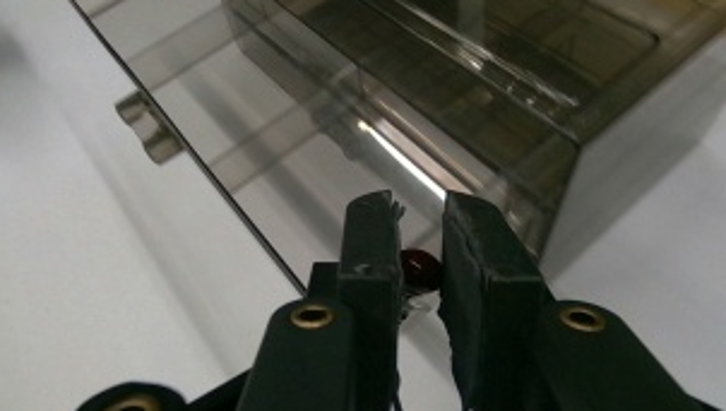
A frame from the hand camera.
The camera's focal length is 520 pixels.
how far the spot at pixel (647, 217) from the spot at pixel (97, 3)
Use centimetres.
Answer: 28.2 cm
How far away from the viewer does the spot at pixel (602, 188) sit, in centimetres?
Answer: 18.3 cm
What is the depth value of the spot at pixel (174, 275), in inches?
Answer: 9.8 in
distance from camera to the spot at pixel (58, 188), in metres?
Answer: 0.290 m
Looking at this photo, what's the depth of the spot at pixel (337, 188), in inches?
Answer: 10.5 in
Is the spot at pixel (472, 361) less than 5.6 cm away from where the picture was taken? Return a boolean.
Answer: False
